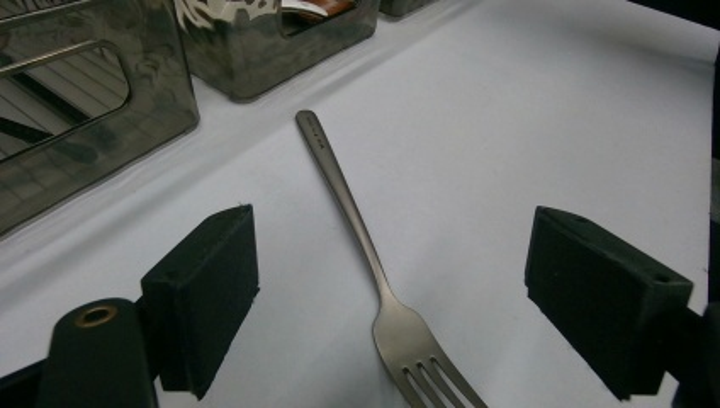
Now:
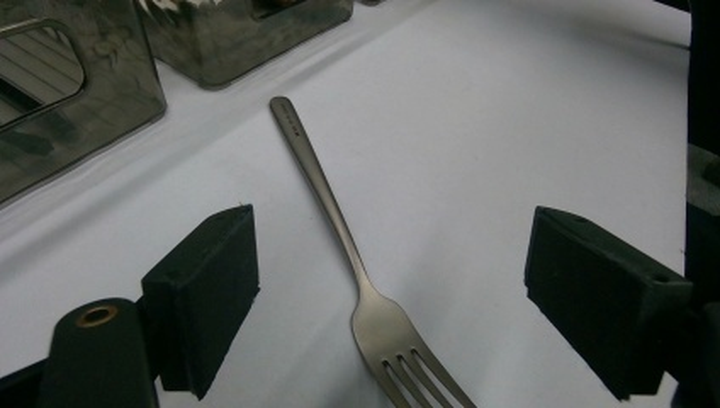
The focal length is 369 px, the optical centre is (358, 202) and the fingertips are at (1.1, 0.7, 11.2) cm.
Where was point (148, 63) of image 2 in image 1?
[185, 78]
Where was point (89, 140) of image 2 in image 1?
[129, 149]
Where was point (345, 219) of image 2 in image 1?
[368, 230]
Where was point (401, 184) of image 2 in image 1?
[422, 196]
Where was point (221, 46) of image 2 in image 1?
[252, 62]
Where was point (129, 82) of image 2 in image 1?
[167, 96]
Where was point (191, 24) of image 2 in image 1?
[224, 41]
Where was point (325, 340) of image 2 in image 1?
[342, 345]
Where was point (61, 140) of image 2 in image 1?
[105, 149]
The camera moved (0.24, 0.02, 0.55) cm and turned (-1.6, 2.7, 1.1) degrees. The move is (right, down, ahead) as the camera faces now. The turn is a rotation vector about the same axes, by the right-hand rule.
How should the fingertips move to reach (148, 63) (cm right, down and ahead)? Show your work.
Same point in image 1: (185, 78)
Lens distortion: small
With the camera's turn undone = (185, 78) rotated by (1.6, -2.7, -1.1) degrees = (159, 67)
Parallax in x = 159 − 148 = 11 px
Pixels from centre = 159 − 358 = -199 px
Depth = (focal length × move right − pixels from centre × move ahead) / parallax = (369 × 0.24 − (-199) × 0.55) / 11 = (88.56 − (-109.45)) / 11 = 198.01 / 11 = 18.0 cm
Right of the camera = (x − centre x) × depth / focal length = (148 − 358) × 18.0 / 369 = -10.2 cm
Down from the camera = (y − centre y) × depth / focal length = (63 − 202) × 18.0 / 369 = -6.8 cm
Offset = (right, down, depth) − fingertips = (-10.2, -6.8, 18.0) − (1.1, 0.7, 11.2) = (-11.3, -7.5, 6.8) cm
Between the fingers? no
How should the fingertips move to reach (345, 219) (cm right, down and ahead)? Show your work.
Same point in image 1: (368, 230)
Lens distortion: small
With the camera's turn undone = (368, 230) rotated by (1.6, -2.7, -1.1) degrees = (351, 220)
Parallax in x = 351 − 345 = 6 px, too small to triangulate
Depth by eye ≈ 17.2 cm
Right of the camera = (x − centre x) × depth / focal length = (345 − 358) × 17.2 / 369 = -0.6 cm
Down from the camera = (y − centre y) × depth / focal length = (219 − 202) × 17.2 / 369 = 0.8 cm
Offset = (right, down, depth) − fingertips = (-0.6, 0.8, 17.2) − (1.1, 0.7, 11.2) = (-1.7, 0.1, 6.0) cm
Between the fingers? no
